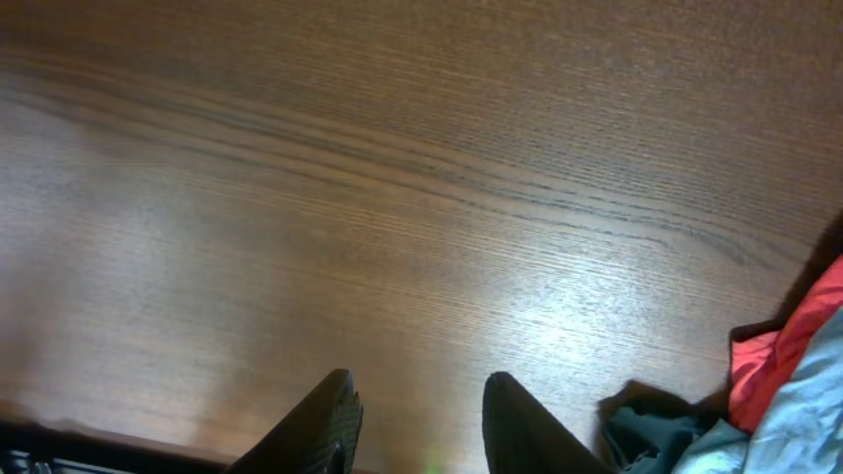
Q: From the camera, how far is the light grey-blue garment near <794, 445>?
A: approximately 26.6 cm
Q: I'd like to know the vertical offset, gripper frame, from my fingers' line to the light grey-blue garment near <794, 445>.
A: down by 15.9 cm
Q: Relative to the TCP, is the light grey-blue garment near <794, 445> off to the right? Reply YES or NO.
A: YES
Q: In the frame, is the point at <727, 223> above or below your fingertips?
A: above
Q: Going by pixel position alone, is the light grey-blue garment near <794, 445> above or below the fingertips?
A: below
